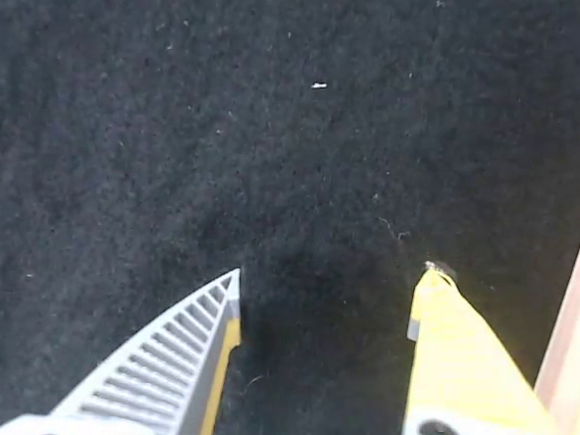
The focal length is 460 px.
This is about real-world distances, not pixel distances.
| point (337, 8) / point (30, 303) distance | 124mm |
| spatial distance point (469, 332) to point (277, 26) | 96mm |
| point (30, 303) distance from lens | 132mm |
| proximity winner point (196, 392) vs point (262, 430) | point (196, 392) |
